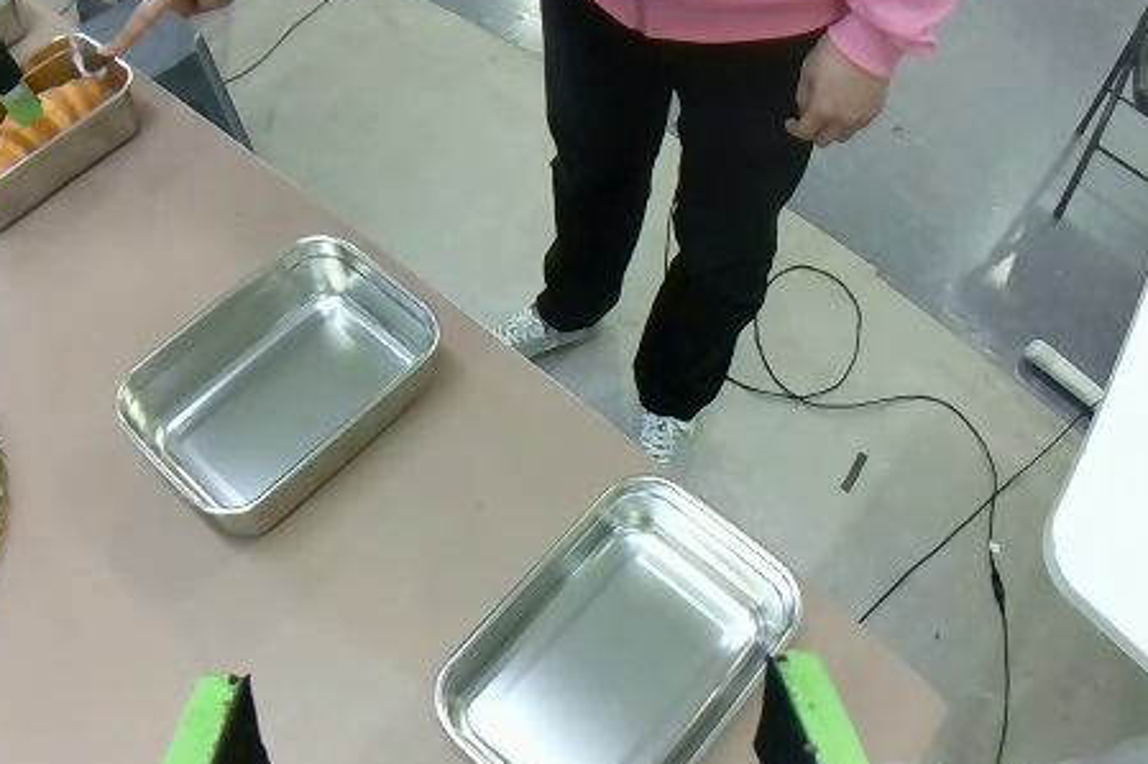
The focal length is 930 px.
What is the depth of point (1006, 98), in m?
1.970
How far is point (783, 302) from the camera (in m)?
1.667
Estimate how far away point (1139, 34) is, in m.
1.477
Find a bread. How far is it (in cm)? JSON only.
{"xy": [70, 100], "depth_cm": 70.6}
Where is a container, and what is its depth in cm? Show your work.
Pixel: (604, 675)
Endpoints: (527, 575), (715, 740)
Span in the image = √((715 - 527)² + (740 - 575)²) = 250 px
Physical span ≈ 13.0 cm
Depth = focal length · physical span / span in the image = 930 · 13.0 / 250 = 48.4 cm
